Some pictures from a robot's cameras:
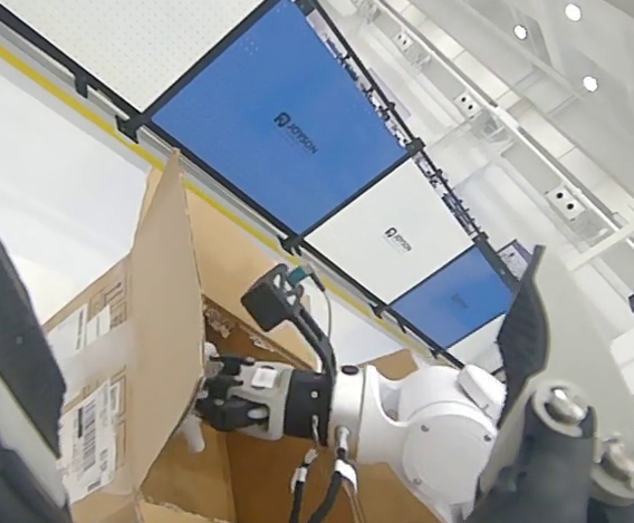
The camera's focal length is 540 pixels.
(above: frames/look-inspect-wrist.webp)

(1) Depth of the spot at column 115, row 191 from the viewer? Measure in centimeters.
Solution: 223.7 cm
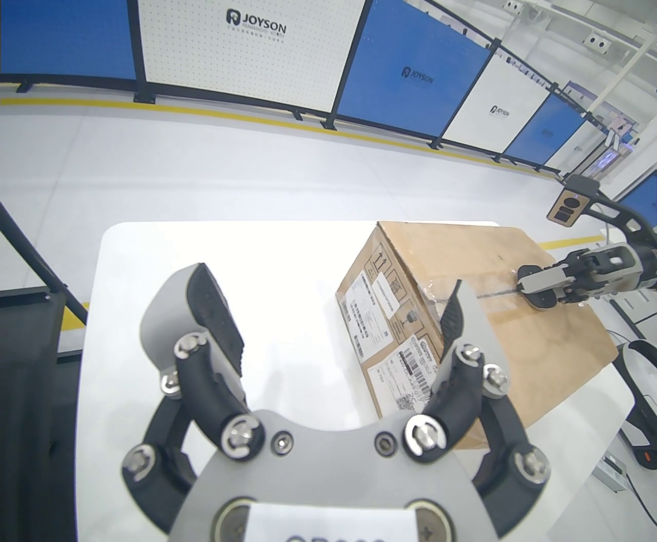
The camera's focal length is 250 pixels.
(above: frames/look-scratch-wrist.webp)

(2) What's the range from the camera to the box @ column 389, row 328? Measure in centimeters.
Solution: 28.1 cm
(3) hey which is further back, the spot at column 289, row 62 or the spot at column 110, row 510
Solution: the spot at column 289, row 62
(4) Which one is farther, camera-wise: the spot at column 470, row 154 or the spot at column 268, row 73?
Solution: the spot at column 470, row 154
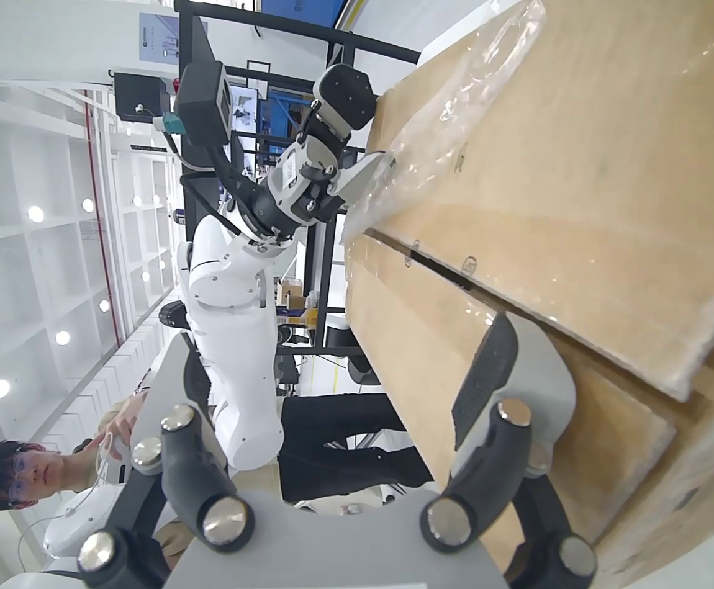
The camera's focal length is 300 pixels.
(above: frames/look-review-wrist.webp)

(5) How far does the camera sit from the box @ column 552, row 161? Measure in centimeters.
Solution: 9.9 cm
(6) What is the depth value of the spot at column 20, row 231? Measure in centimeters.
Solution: 301.2 cm
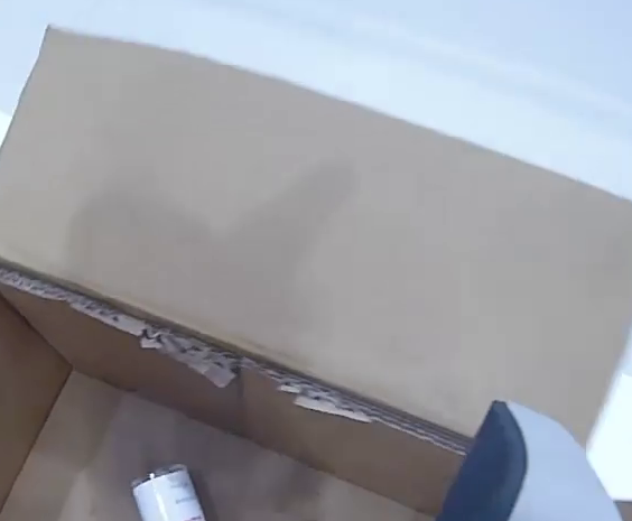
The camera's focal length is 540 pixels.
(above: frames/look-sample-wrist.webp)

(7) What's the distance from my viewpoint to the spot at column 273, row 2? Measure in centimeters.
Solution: 155.3 cm
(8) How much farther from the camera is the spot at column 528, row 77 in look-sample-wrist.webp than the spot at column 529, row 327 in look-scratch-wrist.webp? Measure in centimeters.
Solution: 120.9 cm
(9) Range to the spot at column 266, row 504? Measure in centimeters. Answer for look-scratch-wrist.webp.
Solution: 4.9 cm
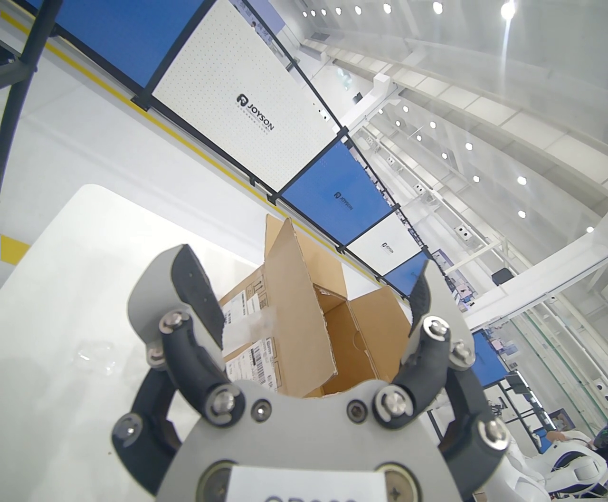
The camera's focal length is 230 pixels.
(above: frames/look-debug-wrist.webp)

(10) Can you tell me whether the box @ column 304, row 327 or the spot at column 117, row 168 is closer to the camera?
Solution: the box @ column 304, row 327
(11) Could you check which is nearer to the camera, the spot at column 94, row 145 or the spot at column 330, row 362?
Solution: the spot at column 330, row 362
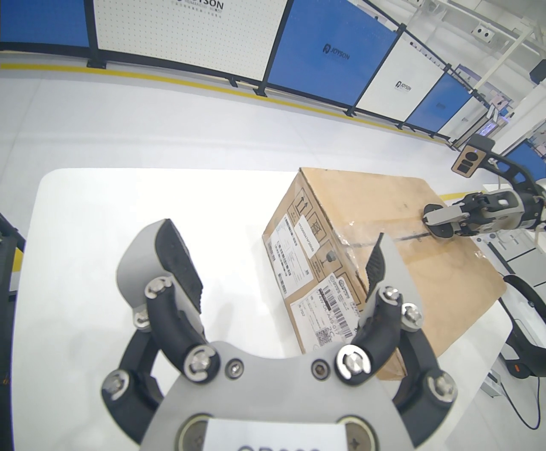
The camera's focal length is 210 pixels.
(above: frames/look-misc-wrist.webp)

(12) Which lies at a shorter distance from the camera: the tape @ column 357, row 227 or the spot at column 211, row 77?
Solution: the tape @ column 357, row 227
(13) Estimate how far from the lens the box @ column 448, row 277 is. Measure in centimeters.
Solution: 24.8 cm
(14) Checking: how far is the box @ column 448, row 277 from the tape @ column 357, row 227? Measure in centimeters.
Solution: 14.2 cm
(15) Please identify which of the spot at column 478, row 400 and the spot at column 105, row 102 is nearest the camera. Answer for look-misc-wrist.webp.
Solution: the spot at column 478, row 400
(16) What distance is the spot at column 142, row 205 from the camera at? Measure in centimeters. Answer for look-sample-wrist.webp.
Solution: 26.1 cm
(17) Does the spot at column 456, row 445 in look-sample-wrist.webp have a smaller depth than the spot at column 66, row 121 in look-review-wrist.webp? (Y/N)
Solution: Y
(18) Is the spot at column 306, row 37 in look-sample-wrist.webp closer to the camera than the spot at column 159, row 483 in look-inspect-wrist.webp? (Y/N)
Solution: N
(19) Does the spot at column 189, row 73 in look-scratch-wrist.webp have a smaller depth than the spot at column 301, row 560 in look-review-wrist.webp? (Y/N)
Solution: N
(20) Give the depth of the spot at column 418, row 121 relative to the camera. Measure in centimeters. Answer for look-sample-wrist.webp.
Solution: 139.3 cm
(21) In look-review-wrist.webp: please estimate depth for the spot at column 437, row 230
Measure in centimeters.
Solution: 17.1 cm
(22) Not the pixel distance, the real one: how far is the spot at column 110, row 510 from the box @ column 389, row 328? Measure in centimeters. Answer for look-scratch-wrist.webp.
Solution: 31.6 cm
